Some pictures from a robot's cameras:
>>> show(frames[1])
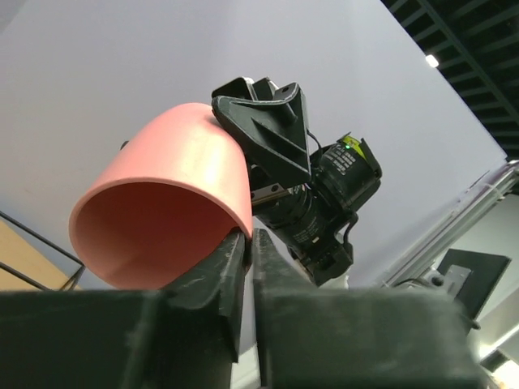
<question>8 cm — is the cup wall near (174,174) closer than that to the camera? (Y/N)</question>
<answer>N</answer>
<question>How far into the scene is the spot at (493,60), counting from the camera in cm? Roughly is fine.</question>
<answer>233 cm</answer>
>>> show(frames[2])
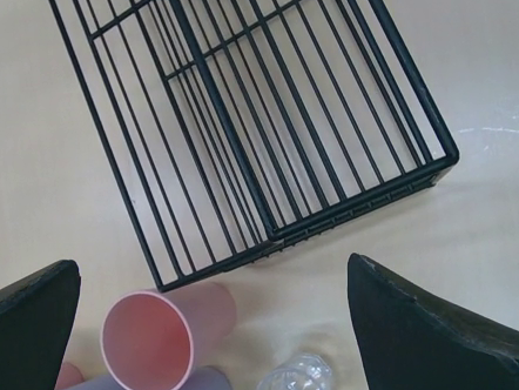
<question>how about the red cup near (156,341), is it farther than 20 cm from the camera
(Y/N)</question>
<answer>Y</answer>
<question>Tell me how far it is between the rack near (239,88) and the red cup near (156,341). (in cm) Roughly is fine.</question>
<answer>26 cm</answer>
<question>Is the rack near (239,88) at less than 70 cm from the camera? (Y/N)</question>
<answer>Y</answer>
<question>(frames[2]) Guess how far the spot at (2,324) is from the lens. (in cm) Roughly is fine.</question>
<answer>9 cm</answer>
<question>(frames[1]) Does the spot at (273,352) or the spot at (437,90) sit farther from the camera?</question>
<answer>the spot at (437,90)</answer>
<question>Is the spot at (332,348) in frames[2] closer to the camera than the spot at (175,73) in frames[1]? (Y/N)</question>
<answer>Y</answer>
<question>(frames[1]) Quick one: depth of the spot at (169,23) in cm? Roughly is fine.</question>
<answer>69 cm</answer>
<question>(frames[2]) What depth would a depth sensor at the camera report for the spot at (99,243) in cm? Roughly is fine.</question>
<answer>52 cm</answer>
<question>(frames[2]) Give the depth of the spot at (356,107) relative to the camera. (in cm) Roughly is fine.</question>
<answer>44 cm</answer>
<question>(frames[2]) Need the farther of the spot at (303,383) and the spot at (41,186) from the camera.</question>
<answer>the spot at (41,186)</answer>
